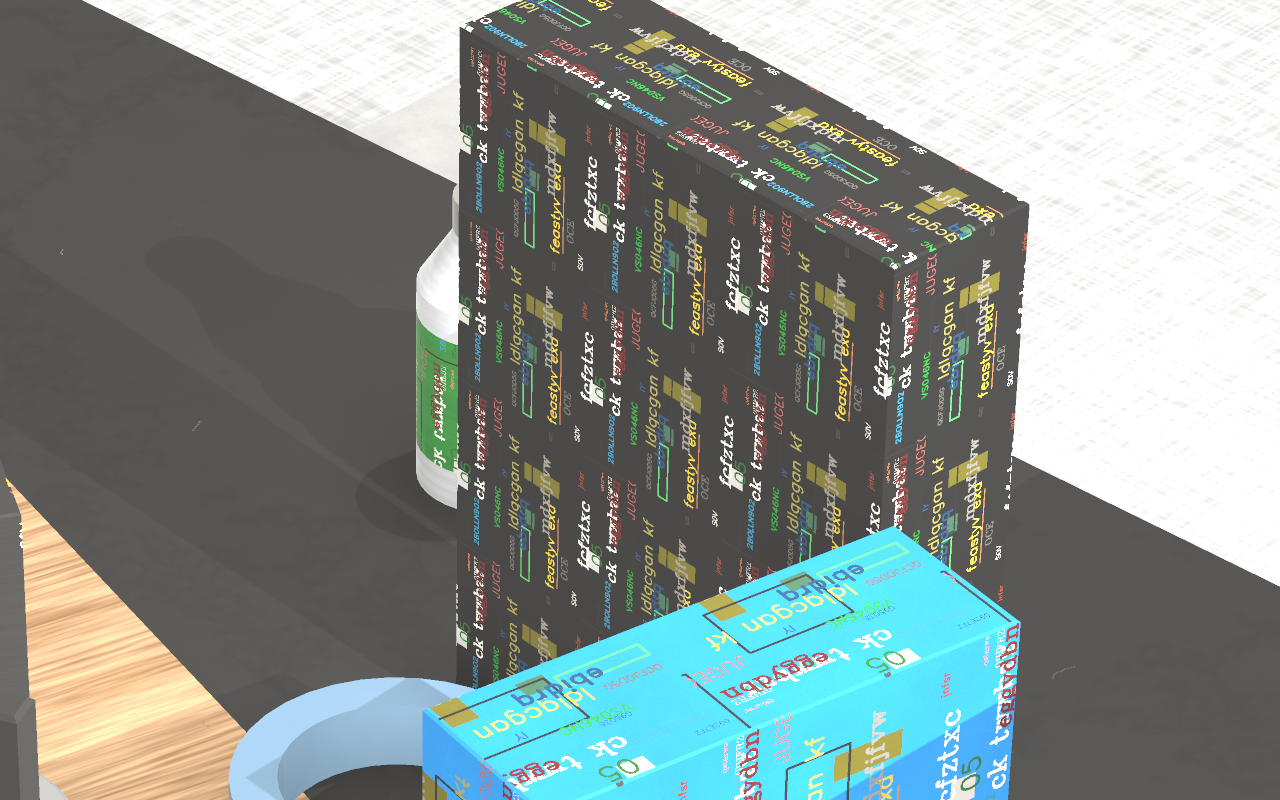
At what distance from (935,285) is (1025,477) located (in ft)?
1.223

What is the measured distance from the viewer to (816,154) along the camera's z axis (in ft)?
5.465

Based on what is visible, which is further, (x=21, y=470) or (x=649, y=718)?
(x=21, y=470)

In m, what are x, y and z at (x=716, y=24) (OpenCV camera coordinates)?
(0.051, -0.249, 3.708)

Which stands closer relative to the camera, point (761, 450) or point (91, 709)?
point (761, 450)

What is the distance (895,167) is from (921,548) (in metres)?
0.122

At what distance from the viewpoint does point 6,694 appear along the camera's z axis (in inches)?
39.49

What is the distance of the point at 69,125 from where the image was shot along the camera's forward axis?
219.0 cm

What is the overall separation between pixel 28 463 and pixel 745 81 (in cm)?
39.7

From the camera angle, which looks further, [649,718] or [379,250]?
[379,250]

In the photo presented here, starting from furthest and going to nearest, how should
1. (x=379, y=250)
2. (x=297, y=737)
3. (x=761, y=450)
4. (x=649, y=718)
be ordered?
(x=379, y=250) > (x=297, y=737) > (x=761, y=450) > (x=649, y=718)

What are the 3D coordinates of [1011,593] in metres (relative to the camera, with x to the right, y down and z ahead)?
(0.128, 0.067, 1.933)

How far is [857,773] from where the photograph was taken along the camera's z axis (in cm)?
157.0

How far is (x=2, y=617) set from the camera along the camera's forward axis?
172.7 centimetres

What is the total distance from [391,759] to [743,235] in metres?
0.269

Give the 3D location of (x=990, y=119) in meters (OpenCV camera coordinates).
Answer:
(0.226, -0.181, 3.609)

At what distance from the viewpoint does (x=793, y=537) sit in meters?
1.695

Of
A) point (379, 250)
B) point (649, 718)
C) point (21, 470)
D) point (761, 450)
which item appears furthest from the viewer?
point (379, 250)

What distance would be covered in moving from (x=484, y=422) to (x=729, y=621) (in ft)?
0.778

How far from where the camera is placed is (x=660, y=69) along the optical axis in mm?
1707

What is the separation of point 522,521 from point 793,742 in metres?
0.271

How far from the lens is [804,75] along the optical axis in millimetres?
3652

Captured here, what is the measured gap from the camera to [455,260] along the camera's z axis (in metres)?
1.929
